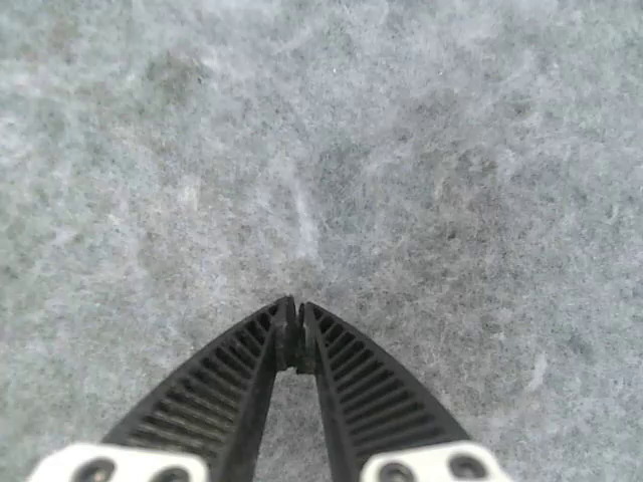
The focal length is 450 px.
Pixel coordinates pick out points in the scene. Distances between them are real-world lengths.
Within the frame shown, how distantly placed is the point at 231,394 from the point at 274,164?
0.237ft

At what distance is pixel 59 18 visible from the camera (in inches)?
5.02

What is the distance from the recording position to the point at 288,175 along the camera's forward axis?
0.463 feet

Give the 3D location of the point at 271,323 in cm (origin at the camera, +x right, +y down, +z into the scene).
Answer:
(-1.6, 2.1, 11.6)

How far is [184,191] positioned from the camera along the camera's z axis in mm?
133

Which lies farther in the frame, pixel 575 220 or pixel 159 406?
pixel 575 220

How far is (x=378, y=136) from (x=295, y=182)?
32mm

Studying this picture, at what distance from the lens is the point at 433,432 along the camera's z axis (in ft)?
0.268

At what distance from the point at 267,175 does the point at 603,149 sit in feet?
0.422

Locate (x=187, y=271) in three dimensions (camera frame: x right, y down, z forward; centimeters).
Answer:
(-4.2, 0.9, 13.1)

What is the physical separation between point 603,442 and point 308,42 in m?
0.174

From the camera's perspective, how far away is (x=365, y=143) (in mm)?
149

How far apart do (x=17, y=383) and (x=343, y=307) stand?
0.091 metres

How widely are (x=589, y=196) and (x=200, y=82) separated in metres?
0.143

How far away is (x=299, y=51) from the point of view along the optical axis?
0.476 feet

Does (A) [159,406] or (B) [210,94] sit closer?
(A) [159,406]

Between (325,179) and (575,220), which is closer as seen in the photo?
(325,179)

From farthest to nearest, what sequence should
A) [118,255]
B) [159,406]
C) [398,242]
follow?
[398,242]
[118,255]
[159,406]

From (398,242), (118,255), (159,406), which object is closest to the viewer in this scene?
(159,406)

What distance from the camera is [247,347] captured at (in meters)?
0.111

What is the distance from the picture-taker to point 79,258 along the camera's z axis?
0.125m

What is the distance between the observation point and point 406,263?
149 millimetres

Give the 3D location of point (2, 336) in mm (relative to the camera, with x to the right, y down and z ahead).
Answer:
(-87, 25, 119)
